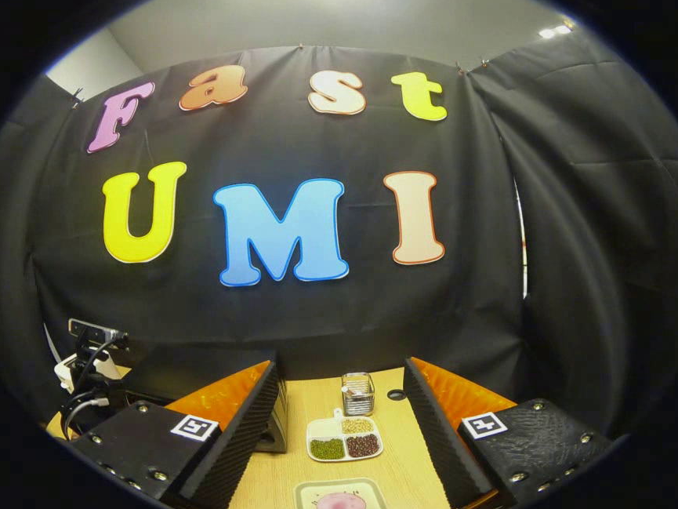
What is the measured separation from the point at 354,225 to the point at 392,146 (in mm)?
321

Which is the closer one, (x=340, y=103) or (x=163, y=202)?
(x=163, y=202)

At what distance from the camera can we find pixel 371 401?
488 millimetres

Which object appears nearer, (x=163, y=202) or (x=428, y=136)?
(x=163, y=202)

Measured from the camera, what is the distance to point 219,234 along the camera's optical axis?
1.999 ft

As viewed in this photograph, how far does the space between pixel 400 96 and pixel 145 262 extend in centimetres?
104.2

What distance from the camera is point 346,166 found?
0.680 meters

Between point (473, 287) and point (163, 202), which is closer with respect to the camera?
point (163, 202)

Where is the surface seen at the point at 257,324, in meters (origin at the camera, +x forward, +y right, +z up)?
(0.637, -0.222, -0.215)

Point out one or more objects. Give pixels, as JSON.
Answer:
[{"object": "pink slice", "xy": [341, 504]}]

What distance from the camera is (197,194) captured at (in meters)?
0.590

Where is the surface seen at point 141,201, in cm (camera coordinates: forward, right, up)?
(54.5, -57.1, 18.0)

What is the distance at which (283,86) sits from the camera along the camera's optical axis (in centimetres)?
63.8

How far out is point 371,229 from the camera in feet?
2.275

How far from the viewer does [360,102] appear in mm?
700

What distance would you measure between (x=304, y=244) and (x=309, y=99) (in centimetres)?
53.3

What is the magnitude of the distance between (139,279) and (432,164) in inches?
39.05

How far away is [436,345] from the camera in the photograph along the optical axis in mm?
739
